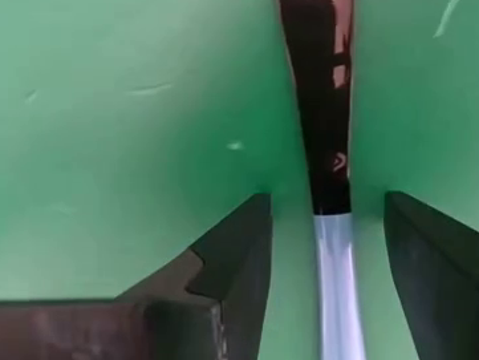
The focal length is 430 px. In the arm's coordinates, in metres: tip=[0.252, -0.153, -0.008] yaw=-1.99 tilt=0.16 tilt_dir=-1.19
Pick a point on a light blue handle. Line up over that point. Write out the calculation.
Light blue handle: pixel (333, 294)
Spot straight below the gripper: (327, 215)
Error right in the picture ≈ 0.001 m
Error up in the picture ≈ -0.019 m
Picture right, in the arm's axes = (cos(yaw), sin(yaw)) = (cos(-1.99), sin(-1.99)) = (-0.407, -0.913)
Picture up, in the arm's axes = (-sin(yaw), cos(yaw)) = (0.913, -0.407)
Move = error right × picture right + error up × picture up = 0.001 × (-0.407, -0.913) + (-0.019) × (0.913, -0.407) = (-0.018, 0.007) m
Goal = tip + move = (0.252, -0.153) + (-0.018, 0.007) = (0.234, -0.146) m
Length of the move = √((-0.018)² + 0.007²) = 0.019 m
Lined up already (within 0.02 m)? 0.019 < 0.02, so yes
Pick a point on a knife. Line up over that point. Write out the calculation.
Knife: pixel (315, 69)
Spot straight below the gripper: (327, 215)
Error right in the picture ≈ -0.005 m
Error up in the picture ≈ 0.037 m
Picture right, in the arm's axes = (cos(yaw), sin(yaw)) = (cos(-1.99), sin(-1.99)) = (-0.407, -0.913)
Picture up, in the arm's axes = (-sin(yaw), cos(yaw)) = (0.913, -0.407)
Move = error right × picture right + error up × picture up = -0.005 × (-0.407, -0.913) + 0.037 × (0.913, -0.407) = (0.036, -0.010) m
Goal = tip + move = (0.252, -0.153) + (0.036, -0.010) = (0.288, -0.163) m
Length of the move = √(0.036² + (-0.010)²) = 0.037 m
Lined up already (within 0.02 m)? 0.037 ≥ 0.02, so no
